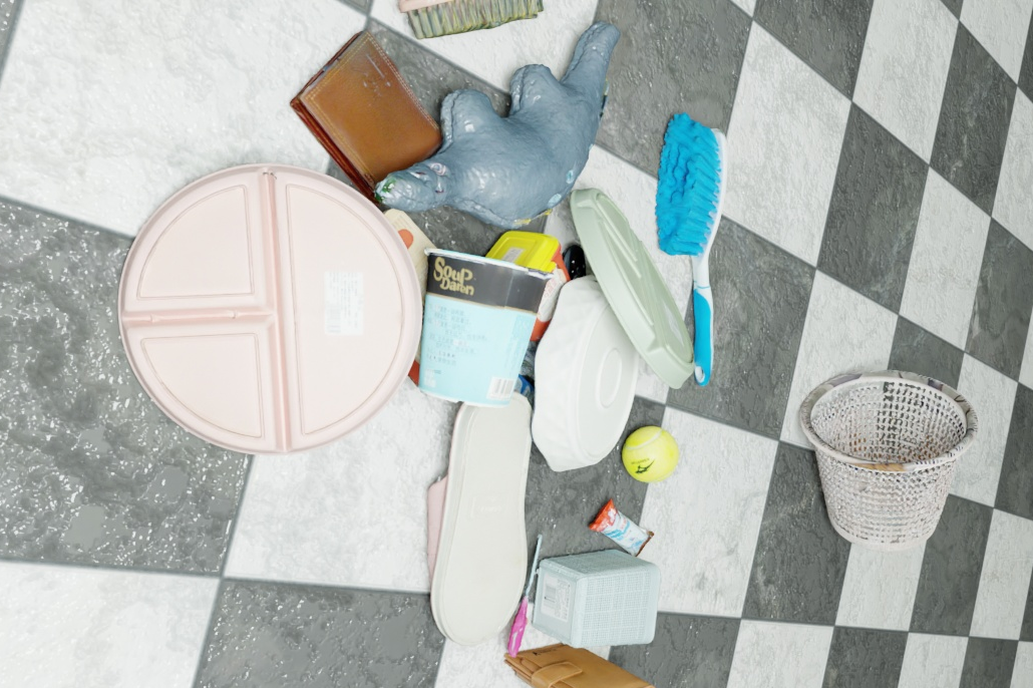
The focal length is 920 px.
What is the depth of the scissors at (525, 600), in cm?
97.6
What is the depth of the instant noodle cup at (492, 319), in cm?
77.2
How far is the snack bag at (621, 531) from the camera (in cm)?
106.8
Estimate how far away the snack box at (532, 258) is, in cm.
90.6
